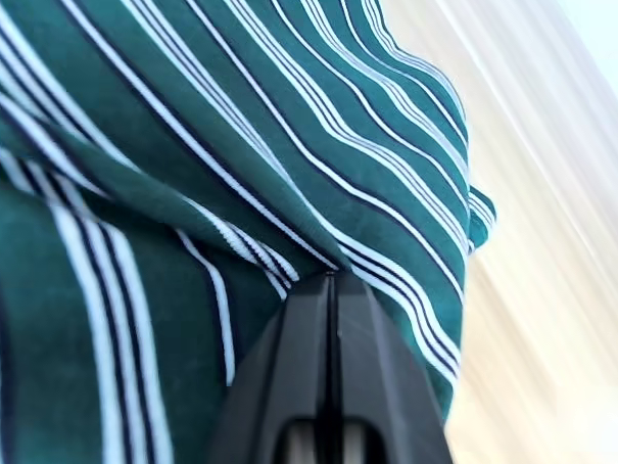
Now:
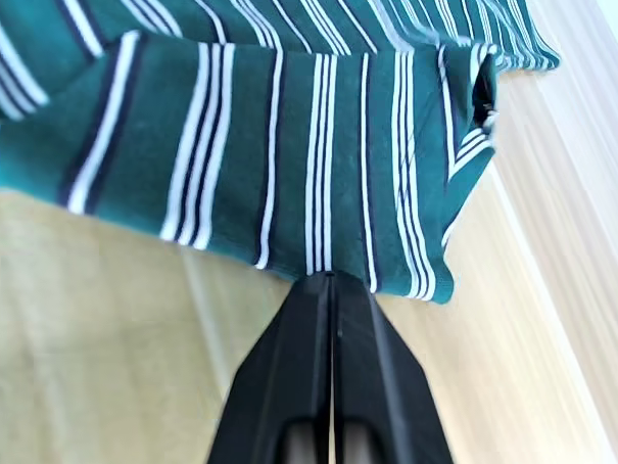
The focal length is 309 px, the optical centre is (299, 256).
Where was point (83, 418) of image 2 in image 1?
out of view
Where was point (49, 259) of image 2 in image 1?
out of view
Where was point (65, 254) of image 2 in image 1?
out of view
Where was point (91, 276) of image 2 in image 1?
out of view
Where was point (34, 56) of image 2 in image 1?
out of view
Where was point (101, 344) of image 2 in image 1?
out of view
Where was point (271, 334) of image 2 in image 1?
on the gripper
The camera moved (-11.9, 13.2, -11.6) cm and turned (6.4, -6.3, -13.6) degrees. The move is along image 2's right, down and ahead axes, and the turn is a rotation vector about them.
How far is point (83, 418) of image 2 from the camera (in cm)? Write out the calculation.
Match in image 1: out of view, so can't triangulate
Depth by eye ≈ 8.1 cm
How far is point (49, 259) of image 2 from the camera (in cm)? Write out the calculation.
Match in image 1: out of view, so can't triangulate
Depth by eye ≈ 8.8 cm
